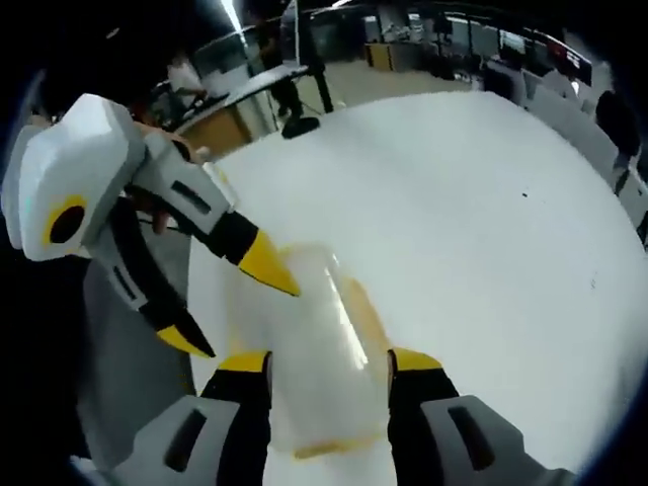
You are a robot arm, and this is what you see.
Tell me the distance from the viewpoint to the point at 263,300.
257 mm.

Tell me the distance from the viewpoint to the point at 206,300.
276 mm.

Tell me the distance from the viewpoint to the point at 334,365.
198 mm.

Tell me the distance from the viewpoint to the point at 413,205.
284 mm.

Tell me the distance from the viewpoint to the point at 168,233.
332 mm.

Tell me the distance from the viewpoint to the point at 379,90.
2529 mm.

